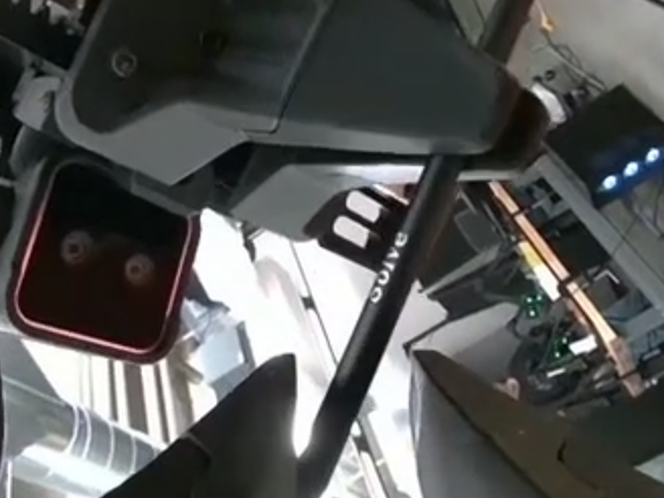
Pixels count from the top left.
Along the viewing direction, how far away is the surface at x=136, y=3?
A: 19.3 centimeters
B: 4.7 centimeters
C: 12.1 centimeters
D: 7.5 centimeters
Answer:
C: 12.1 centimeters
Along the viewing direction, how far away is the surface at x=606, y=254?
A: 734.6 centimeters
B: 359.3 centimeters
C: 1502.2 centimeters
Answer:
B: 359.3 centimeters
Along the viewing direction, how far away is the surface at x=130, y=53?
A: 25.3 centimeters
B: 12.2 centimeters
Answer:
B: 12.2 centimeters
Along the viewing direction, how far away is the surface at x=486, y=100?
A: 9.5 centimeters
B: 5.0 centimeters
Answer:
A: 9.5 centimeters
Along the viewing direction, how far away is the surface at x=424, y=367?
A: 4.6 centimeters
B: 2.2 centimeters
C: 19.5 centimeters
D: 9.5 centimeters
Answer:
D: 9.5 centimeters
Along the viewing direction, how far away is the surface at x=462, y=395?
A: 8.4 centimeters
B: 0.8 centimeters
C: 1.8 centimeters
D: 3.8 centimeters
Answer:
A: 8.4 centimeters
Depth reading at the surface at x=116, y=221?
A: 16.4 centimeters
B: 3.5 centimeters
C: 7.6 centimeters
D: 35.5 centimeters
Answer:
A: 16.4 centimeters
